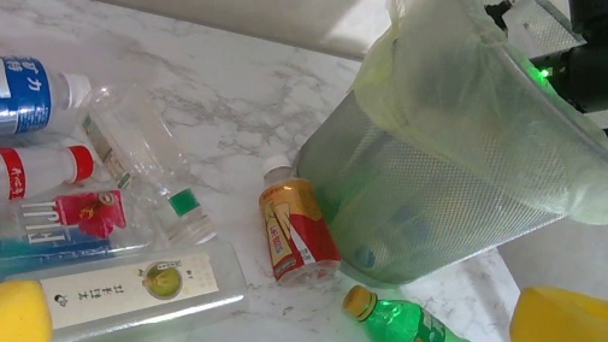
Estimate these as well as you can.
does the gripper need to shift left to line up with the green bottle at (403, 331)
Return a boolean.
false
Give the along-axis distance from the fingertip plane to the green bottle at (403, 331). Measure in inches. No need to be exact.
Approximately 10 in.
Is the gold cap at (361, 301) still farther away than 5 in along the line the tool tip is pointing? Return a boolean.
true
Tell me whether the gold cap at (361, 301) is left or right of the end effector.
Right!
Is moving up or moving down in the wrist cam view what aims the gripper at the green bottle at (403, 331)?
Go down to aim at the green bottle at (403, 331).
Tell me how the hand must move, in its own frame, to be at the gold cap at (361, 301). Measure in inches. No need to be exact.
In the end effector's own frame, reaching the gold cap at (361, 301) takes a move of 3 in right, 11 in down and 11 in forward.
